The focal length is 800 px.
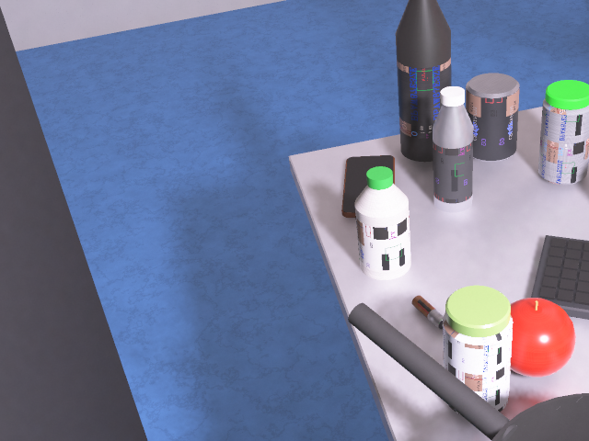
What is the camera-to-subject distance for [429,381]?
0.67m

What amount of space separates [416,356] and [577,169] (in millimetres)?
512

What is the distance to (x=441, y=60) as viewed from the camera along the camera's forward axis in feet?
3.57

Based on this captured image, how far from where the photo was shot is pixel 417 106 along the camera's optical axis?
1125mm

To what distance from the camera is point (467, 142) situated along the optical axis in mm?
1008

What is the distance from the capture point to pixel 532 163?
3.738 feet

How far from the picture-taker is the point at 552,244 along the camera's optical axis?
3.138 ft

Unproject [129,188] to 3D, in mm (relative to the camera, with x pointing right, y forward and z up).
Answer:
(-568, 2792, 109)

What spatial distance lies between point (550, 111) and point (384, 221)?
29.4 cm

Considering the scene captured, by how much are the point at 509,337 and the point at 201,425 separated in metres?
1.28

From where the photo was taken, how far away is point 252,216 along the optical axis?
2.57 meters

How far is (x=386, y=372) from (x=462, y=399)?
201 mm

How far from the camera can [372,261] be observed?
0.96 m

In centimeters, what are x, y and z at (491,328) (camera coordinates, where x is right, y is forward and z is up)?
(17.6, 70.8, -9.6)
